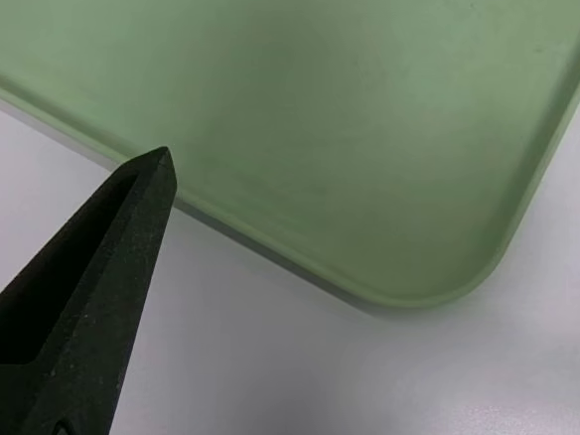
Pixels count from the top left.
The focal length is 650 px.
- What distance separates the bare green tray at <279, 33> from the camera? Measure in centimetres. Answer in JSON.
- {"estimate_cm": 23.1}
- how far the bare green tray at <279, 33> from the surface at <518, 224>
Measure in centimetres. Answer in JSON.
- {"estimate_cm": 10.8}
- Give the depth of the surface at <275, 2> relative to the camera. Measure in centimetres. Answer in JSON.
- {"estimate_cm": 23.3}
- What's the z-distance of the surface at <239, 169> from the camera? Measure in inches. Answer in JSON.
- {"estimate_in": 8.8}
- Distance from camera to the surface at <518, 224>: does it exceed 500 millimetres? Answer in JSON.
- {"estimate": false}
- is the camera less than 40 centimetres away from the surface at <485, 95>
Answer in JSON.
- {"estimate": true}
